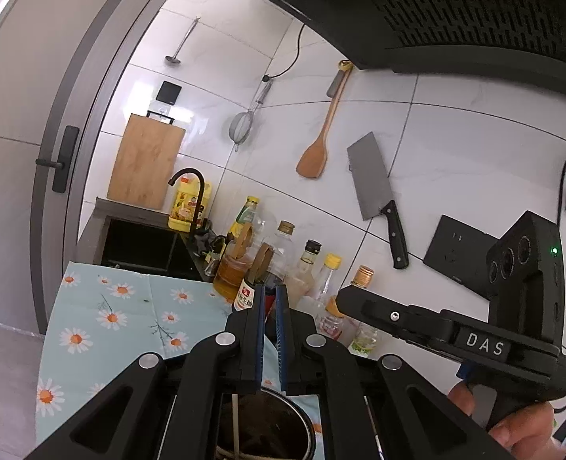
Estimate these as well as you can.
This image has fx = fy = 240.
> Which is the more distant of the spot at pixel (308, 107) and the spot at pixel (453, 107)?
The spot at pixel (308, 107)
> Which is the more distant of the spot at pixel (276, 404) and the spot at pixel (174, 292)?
The spot at pixel (174, 292)
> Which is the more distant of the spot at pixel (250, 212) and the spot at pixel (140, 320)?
The spot at pixel (250, 212)
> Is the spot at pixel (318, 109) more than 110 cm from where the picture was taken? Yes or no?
No
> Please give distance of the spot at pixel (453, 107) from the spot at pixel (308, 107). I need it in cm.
Around 45.2 cm
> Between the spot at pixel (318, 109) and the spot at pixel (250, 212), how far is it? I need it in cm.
Around 37.0 cm
